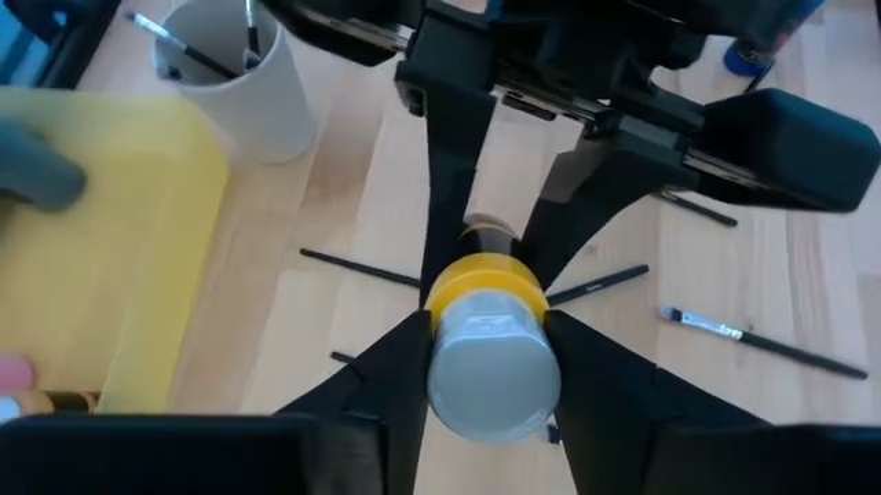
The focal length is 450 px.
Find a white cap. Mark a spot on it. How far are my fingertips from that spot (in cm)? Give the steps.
Where the fingertips would meet: pixel (485, 329), depth ≈ 11.0 cm
White cap: pixel (493, 371), depth ≈ 8.7 cm
Forward = object depth - fingertip depth = 8.7 - 11.0 = -2.3 cm
Right of the fingertips ≈ -0.1 cm
Down from the fingertips ≈ 0.4 cm
Total distance = √(forward² + right² + down²) = √((-2.3)² + (-0.1)² + 0.4²) = 2.3 cm
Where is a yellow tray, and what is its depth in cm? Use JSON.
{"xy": [102, 261], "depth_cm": 34.9}
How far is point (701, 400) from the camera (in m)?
0.06
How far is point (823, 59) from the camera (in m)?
0.39
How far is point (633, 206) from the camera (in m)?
0.35
